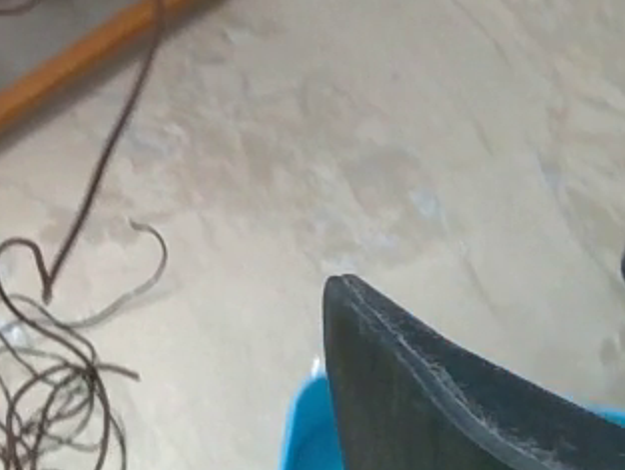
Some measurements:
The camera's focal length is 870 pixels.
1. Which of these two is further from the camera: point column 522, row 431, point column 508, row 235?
point column 508, row 235
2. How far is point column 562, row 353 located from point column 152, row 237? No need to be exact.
210 mm
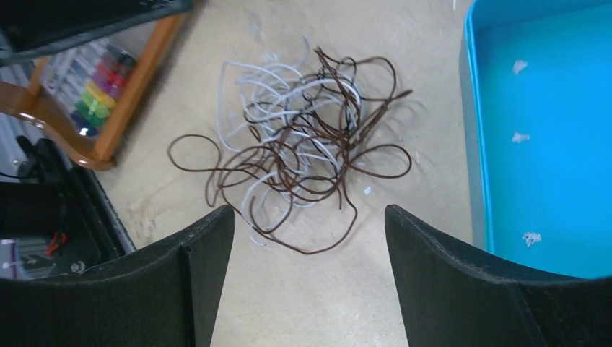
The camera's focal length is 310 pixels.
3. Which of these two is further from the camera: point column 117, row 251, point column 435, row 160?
point column 117, row 251
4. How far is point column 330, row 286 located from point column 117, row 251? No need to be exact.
250 mm
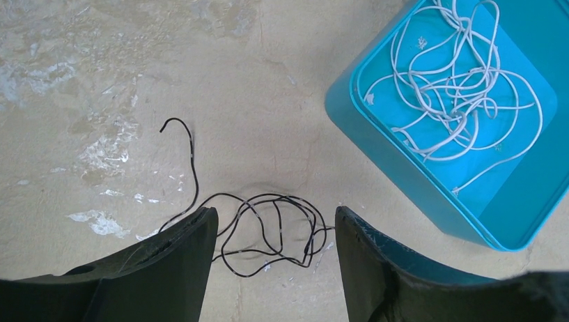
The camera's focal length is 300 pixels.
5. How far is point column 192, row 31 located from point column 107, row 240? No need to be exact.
168 mm
